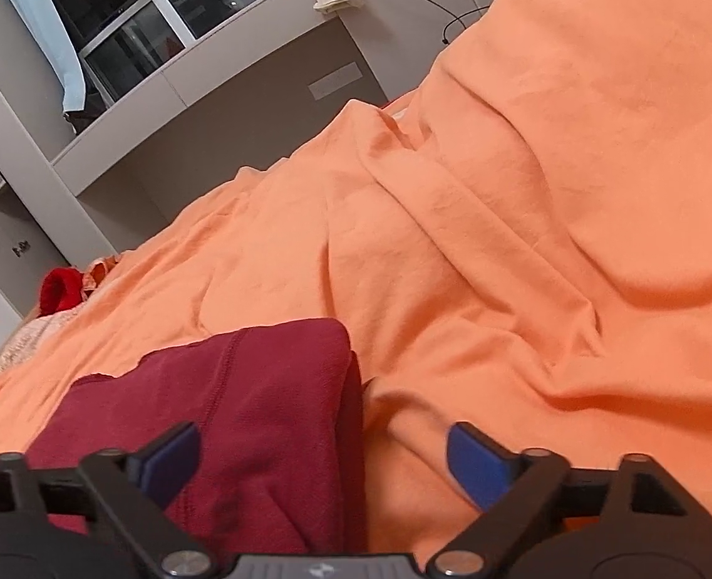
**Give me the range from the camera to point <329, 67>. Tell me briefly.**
From the viewpoint of this photo, point <329, 67> is 2.11 m away.

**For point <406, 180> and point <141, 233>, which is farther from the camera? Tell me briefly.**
Of the two, point <406, 180> and point <141, 233>, the farther is point <141, 233>.

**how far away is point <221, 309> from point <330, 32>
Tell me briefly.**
Measured point to point, point <330, 32> and point <221, 309> are 2.05 m apart.

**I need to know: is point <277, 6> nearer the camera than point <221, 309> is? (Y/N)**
N.

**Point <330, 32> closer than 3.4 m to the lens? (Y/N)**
Y.

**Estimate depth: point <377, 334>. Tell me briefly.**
The camera is separated from point <377, 334> by 0.28 m.

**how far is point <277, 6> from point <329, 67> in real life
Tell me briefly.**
Taking depth into account, point <329, 67> and point <277, 6> are 0.64 m apart.

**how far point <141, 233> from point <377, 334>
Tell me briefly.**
The distance of point <141, 233> from point <377, 334> is about 2.27 m.

